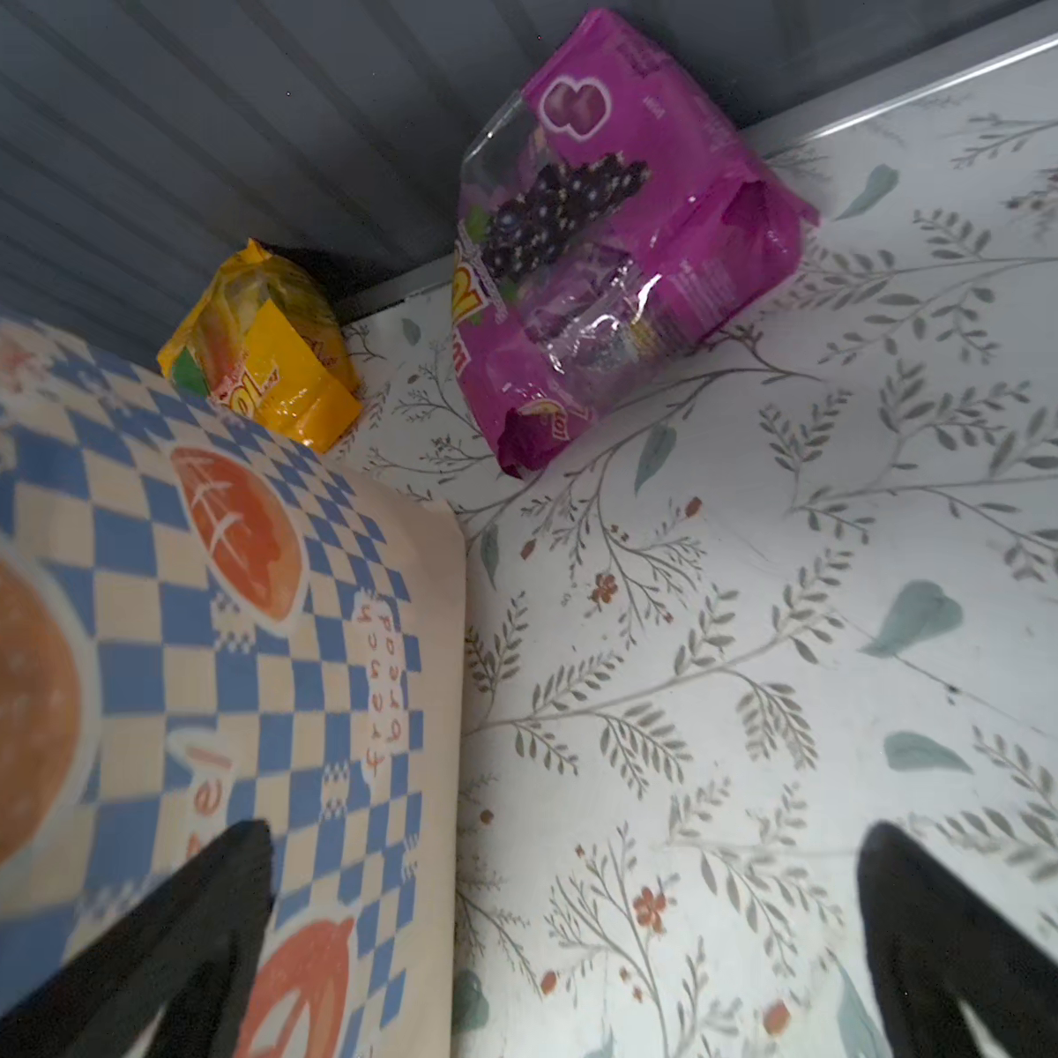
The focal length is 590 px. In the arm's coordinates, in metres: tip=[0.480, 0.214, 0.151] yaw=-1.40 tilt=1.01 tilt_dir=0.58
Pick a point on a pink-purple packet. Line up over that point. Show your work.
Pink-purple packet: pixel (627, 218)
Where the gripper would land: (770, 824)
Gap right in the picture ≈ -0.009 m
Gap up in the picture ≈ 0.202 m
Picture right, in the arm's axes = (cos(yaw), sin(yaw)) = (cos(-1.40), sin(-1.40)) = (0.170, -0.985)
Picture up, in the arm's axes = (-sin(yaw), cos(yaw)) = (0.985, 0.170)
Move = gap right * picture right + gap up * picture up = -0.009 * (0.170, -0.985) + 0.202 * (0.985, 0.170) = (0.197, 0.043) m
Goal = tip + move = (0.480, 0.214) + (0.197, 0.043) = (0.677, 0.257) m
Length of the move = sqrt(0.197^2 + 0.043^2) = 0.202 m
Lined up already (within 0.02 m)? 0.202 >= 0.02, so no
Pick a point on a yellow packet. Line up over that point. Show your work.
Yellow packet: pixel (257, 350)
Where the gripper would land: (770, 824)
Gap right in the picture ≈ -0.287 m
Gap up in the picture ≈ 0.268 m
Picture right, in the arm's axes = (cos(yaw), sin(yaw)) = (cos(-1.40), sin(-1.40)) = (0.170, -0.985)
Picture up, in the arm's axes = (-sin(yaw), cos(yaw)) = (0.985, 0.170)
Move = gap right * picture right + gap up * picture up = -0.287 * (0.170, -0.985) + 0.268 * (0.985, 0.170) = (0.215, 0.328) m
Goal = tip + move = (0.480, 0.214) + (0.215, 0.328) = (0.695, 0.542) m
Length of the move = sqrt(0.215^2 + 0.328^2) = 0.392 m
Lined up already (within 0.02 m)? 0.392 >= 0.02, so no
